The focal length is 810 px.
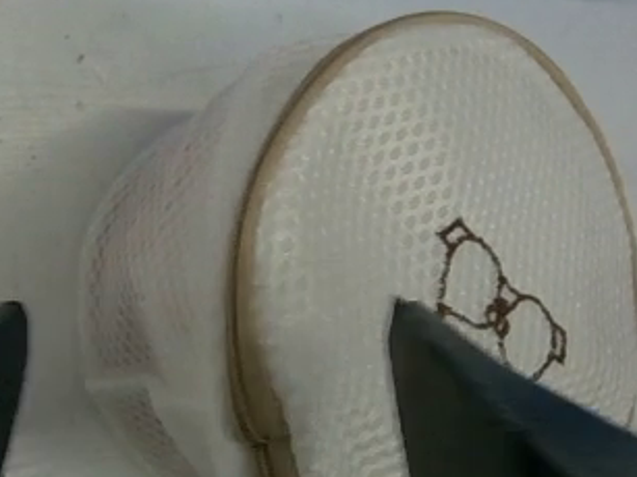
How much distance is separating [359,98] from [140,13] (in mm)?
164

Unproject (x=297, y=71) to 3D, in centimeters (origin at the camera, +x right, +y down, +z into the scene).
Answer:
(-0.5, -4.0, 19.2)

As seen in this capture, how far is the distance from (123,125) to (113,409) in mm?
108

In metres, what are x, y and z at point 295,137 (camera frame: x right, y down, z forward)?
(-0.005, -0.023, 0.180)

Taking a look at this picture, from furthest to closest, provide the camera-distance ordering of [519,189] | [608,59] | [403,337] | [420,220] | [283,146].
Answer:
[608,59]
[519,189]
[420,220]
[283,146]
[403,337]

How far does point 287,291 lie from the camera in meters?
0.18

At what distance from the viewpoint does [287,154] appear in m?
0.18

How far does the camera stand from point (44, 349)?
28.6cm

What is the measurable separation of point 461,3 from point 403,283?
0.29 m

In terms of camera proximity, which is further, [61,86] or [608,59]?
[608,59]

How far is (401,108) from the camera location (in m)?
0.20

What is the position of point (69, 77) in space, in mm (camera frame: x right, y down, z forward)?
(-95, -61, 299)

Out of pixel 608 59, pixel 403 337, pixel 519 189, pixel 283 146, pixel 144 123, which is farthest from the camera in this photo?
pixel 608 59

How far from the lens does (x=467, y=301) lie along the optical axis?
20.7cm

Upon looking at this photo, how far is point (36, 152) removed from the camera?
0.947ft

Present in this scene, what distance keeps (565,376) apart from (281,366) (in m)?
0.09

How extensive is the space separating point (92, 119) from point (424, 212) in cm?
15.7

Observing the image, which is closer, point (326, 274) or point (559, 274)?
point (326, 274)

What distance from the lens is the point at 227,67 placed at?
34.4cm

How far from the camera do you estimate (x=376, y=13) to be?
0.40 meters

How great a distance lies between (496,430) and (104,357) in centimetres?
21.2

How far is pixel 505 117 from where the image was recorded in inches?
8.61

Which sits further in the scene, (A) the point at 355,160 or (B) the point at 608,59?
(B) the point at 608,59
